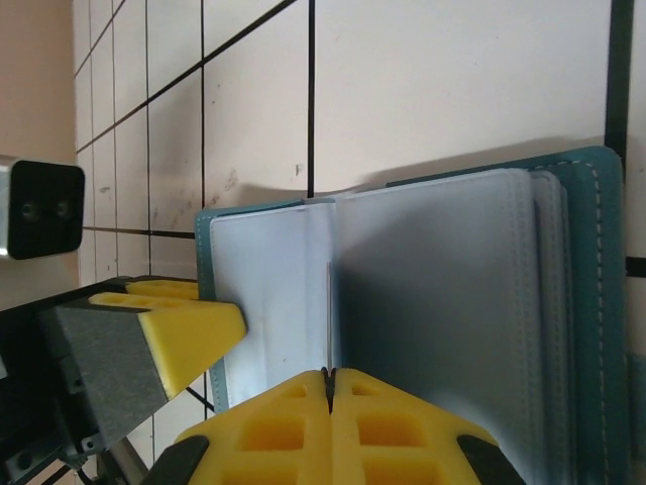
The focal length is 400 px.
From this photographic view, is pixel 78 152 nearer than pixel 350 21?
No

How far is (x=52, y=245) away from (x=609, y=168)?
8.11 inches

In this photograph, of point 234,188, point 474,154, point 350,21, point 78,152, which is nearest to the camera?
point 474,154

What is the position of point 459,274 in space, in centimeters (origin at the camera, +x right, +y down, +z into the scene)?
(3.3, 0.7, 9.6)

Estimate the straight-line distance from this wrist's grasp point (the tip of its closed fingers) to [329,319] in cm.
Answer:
3.6

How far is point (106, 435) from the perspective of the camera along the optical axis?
0.502 feet

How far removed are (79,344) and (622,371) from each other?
0.553ft

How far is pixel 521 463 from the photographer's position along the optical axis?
8.9 cm

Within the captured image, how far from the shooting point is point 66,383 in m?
0.159

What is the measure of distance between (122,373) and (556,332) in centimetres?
14.4

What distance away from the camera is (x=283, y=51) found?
168 mm

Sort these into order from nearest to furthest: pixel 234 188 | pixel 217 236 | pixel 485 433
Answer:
pixel 485 433 → pixel 217 236 → pixel 234 188

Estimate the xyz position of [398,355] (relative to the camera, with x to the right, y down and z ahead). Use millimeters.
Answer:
(21, 30, 112)

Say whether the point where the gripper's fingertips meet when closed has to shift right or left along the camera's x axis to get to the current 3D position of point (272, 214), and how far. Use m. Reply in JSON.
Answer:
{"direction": "left", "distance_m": 0.021}

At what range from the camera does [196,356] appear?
0.509 feet

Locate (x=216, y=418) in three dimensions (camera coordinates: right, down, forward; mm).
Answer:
(-18, 30, 69)

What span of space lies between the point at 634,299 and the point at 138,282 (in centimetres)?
19.5

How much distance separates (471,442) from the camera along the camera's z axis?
60 millimetres

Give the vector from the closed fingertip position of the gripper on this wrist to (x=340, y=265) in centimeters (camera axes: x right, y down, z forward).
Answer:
(0.4, -2.8, 3.5)

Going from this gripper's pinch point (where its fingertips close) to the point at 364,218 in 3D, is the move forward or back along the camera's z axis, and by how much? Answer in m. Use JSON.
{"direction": "forward", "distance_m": 0.026}

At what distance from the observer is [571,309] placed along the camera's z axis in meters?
0.085

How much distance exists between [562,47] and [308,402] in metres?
0.093

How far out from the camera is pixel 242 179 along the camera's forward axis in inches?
7.76

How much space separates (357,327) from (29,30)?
2.263ft

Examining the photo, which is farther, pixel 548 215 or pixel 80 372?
pixel 80 372

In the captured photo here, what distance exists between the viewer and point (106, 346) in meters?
0.149

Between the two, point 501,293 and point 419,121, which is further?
point 419,121
